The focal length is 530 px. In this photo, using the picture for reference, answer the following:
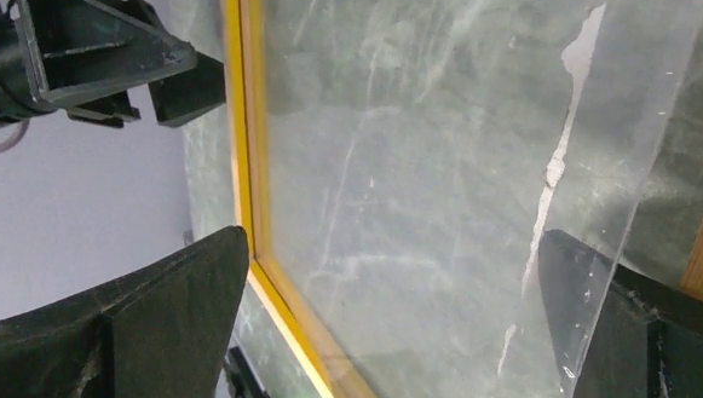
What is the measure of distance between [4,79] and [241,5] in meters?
0.150

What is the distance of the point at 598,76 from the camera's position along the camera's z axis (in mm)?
135

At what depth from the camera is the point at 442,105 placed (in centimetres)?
19.7

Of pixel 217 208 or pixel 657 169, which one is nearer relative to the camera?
pixel 657 169

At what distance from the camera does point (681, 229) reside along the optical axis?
123 millimetres

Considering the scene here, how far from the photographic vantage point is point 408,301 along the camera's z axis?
0.253 m

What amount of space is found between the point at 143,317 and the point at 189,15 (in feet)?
1.492

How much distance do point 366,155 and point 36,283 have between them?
22.62 inches

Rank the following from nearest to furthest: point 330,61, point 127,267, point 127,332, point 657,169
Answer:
point 127,332 → point 657,169 → point 330,61 → point 127,267

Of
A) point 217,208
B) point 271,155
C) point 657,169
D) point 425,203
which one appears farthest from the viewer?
point 217,208

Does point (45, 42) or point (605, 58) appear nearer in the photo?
point (605, 58)

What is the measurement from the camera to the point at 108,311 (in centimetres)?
9.0

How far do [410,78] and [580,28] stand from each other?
0.084 m

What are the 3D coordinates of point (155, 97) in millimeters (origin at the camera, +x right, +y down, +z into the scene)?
(-141, -74, 396)

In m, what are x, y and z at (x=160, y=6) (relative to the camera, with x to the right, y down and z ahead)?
(-0.197, -0.201, 0.560)

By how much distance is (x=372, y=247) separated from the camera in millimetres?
275

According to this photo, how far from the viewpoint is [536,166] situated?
0.532ft

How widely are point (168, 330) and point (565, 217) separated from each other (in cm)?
11.4

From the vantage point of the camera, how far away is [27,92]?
34.5cm

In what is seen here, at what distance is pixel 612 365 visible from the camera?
3.61 inches

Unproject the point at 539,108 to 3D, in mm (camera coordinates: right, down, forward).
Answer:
(58, -28, 156)

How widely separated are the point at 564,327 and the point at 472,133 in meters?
0.084

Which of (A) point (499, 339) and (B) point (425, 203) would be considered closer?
(A) point (499, 339)
